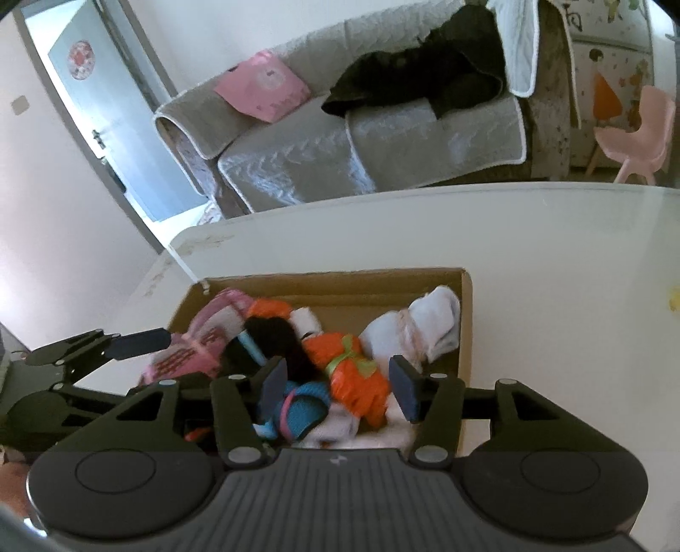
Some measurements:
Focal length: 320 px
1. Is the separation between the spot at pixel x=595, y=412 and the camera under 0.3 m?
yes
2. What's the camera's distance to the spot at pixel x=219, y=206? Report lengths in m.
1.431 m from the camera.
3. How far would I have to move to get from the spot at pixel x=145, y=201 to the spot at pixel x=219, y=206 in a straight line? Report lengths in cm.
Approximately 130.9 cm.
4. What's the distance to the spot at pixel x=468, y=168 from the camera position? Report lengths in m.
0.943 m, roughly.
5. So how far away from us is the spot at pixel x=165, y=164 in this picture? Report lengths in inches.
About 75.0 in from the camera.
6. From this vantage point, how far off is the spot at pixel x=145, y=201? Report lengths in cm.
About 219.3 cm from the camera.
